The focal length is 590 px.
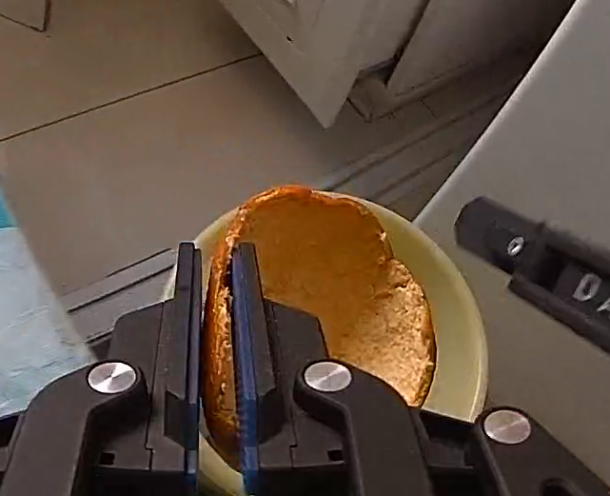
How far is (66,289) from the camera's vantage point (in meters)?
0.574

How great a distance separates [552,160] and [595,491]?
0.358 meters

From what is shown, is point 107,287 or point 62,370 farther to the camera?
point 107,287

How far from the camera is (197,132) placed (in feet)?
2.330

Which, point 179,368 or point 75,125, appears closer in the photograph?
point 179,368

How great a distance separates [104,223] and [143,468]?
585 mm

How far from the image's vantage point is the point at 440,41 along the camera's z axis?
0.653 m

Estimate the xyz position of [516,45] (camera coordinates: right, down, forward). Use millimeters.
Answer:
(328, -285, 808)

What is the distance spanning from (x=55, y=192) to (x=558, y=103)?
519 millimetres

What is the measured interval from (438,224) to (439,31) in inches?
10.24

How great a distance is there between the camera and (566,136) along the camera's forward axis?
36.7 centimetres

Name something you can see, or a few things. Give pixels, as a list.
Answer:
- orange peel [325,312]

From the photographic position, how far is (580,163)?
1.207ft

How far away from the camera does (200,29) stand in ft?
2.598

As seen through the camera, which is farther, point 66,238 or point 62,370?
point 66,238

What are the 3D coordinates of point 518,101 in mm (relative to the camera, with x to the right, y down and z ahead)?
(151, -94, 381)

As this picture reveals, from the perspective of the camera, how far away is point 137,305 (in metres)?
0.592

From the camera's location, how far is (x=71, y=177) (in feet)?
2.065
